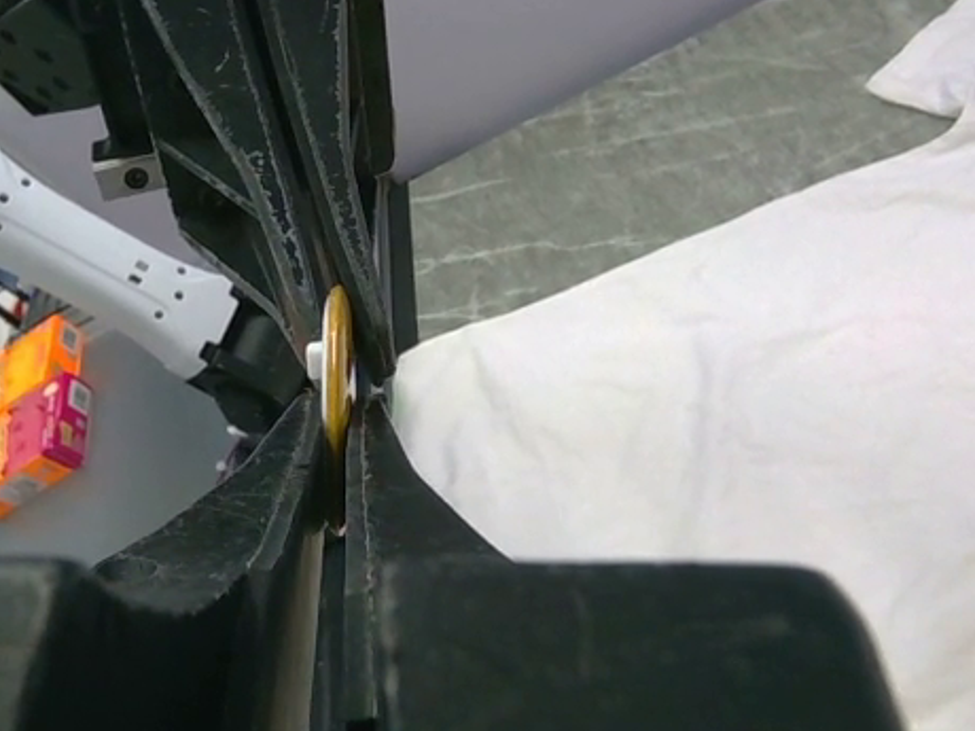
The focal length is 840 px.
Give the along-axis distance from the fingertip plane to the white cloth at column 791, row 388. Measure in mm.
about 186 mm
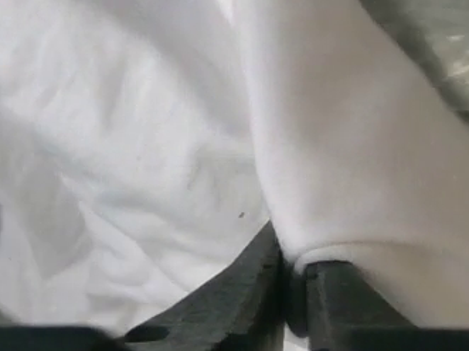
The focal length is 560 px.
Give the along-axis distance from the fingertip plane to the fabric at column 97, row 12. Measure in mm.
about 92 mm
